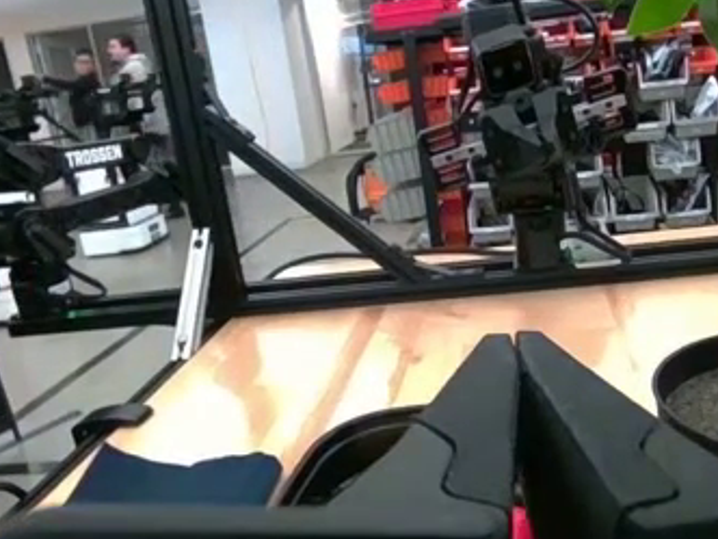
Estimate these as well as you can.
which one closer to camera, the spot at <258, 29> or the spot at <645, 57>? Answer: spot at <645, 57>
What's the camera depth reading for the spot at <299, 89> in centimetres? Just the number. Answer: 500
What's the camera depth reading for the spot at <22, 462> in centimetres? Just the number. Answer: 239
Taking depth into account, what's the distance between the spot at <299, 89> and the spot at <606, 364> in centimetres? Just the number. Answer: 470
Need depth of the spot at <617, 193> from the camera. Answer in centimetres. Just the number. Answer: 218
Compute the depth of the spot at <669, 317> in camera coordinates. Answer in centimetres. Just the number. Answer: 60
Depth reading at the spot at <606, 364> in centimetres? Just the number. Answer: 54
